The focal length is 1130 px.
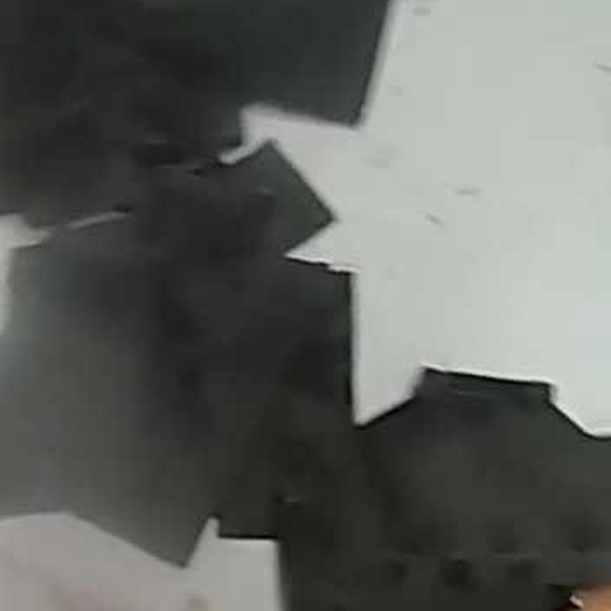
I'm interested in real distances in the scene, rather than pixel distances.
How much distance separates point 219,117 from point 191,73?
0.024 meters

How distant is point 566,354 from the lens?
1.581ft

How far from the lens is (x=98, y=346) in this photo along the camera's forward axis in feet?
1.589

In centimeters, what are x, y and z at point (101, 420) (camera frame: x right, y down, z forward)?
(-8.4, 4.7, 47.4)

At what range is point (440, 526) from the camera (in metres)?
0.436

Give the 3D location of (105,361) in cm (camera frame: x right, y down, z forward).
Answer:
(-8.4, 2.3, 48.2)

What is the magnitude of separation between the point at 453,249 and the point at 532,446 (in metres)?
0.100

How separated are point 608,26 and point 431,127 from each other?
10.7 centimetres

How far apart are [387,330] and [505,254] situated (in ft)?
0.213

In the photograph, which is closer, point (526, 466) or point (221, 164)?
point (526, 466)

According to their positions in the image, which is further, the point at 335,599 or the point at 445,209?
the point at 445,209

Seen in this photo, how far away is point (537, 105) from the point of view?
0.536 m

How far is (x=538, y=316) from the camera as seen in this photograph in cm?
49.1

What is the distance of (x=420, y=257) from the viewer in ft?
1.656

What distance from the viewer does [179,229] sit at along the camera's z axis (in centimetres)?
50.8

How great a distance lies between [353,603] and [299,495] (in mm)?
45

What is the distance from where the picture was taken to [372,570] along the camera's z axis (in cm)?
43.4

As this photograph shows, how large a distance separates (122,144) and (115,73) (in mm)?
33

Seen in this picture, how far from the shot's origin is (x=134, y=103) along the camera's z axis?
0.513 metres

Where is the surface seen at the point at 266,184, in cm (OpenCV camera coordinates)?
(-1.8, -5.6, 52.3)
